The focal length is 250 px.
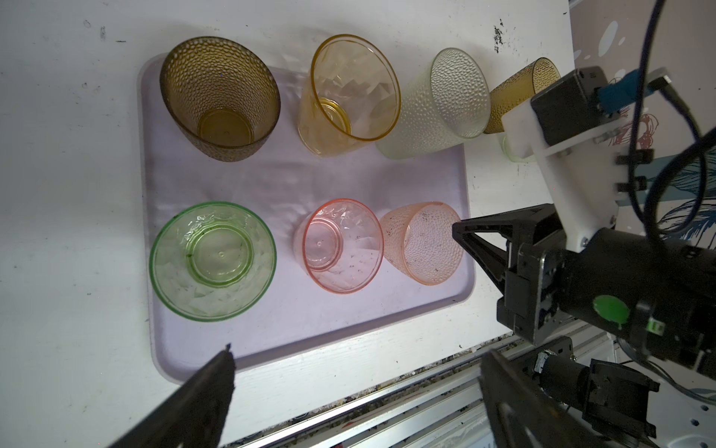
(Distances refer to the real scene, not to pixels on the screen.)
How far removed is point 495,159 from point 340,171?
292 millimetres

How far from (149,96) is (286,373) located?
272mm

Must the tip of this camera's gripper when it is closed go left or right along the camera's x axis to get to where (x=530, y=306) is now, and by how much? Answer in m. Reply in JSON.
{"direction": "right", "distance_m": 0.107}

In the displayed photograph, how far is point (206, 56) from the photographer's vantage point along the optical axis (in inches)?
7.13

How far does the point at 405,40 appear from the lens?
14.07 inches

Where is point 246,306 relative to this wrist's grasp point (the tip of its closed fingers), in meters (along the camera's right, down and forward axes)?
(-0.074, 0.005, 0.077)

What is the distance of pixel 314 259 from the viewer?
0.27 meters

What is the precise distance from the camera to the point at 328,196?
0.942 feet

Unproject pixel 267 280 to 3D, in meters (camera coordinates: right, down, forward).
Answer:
(-0.064, 0.042, 0.181)

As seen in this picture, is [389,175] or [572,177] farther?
[389,175]

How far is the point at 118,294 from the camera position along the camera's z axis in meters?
0.20

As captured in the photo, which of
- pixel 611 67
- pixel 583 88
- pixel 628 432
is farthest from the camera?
pixel 611 67

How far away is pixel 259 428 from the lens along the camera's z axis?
0.794 feet

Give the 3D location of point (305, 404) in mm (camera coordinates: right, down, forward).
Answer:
(-54, 183, 264)

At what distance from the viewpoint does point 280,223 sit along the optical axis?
0.26m

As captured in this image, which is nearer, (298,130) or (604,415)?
(298,130)

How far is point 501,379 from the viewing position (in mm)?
82

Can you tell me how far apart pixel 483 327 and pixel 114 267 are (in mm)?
453

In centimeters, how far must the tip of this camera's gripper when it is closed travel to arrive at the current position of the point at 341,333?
20.2

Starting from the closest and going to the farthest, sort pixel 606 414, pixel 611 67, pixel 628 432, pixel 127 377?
pixel 127 377
pixel 628 432
pixel 606 414
pixel 611 67

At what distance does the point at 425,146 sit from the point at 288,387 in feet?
0.88

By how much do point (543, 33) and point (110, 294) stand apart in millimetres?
799

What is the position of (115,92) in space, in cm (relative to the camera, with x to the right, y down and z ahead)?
(-20.2, -9.8, 20.9)

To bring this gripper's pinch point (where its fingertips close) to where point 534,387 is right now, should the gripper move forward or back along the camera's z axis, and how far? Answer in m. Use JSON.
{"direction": "back", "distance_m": 0.020}

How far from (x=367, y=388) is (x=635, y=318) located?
0.26 meters

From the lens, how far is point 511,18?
48.3 cm

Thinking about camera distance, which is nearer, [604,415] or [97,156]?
[97,156]
